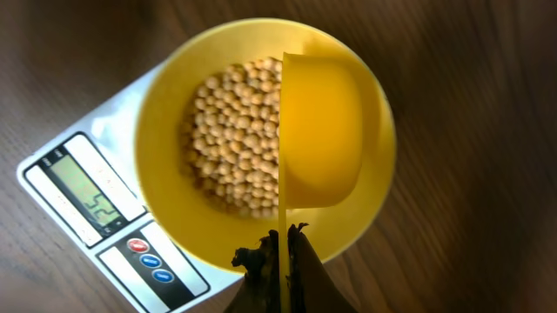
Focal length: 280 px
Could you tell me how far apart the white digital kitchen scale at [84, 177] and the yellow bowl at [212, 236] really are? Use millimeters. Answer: 102 millimeters
